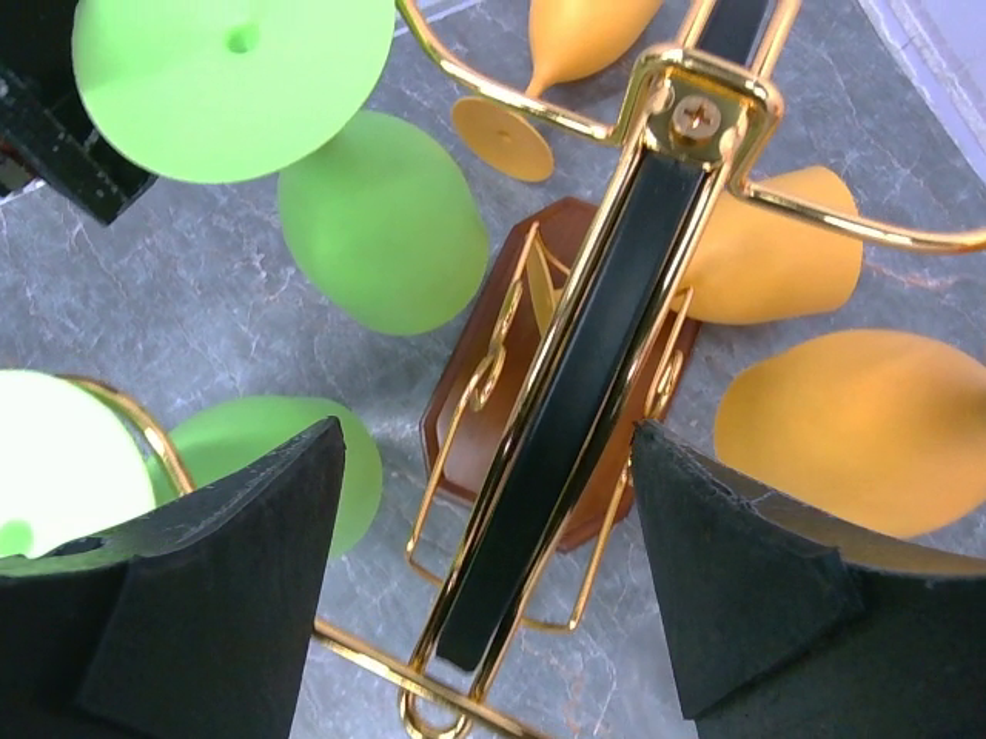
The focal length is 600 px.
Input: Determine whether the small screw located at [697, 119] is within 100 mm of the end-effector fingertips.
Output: Yes
